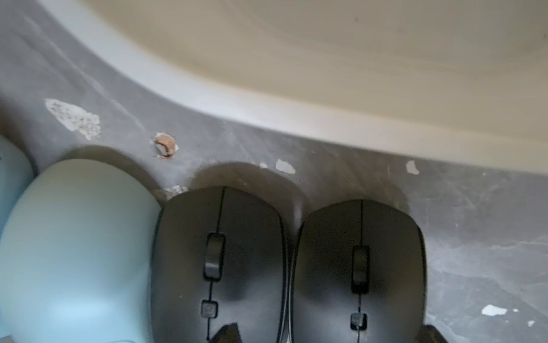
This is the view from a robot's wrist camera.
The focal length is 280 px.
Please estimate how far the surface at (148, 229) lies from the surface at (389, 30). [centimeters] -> roughly 11.9 cm
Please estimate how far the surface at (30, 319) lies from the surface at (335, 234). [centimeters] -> roughly 11.8 cm
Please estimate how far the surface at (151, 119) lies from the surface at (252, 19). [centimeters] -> roughly 5.5 cm
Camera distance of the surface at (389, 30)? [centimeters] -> roughly 10.0 cm
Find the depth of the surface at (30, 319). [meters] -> roughly 0.119 m
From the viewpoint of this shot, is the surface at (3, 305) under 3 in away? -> no
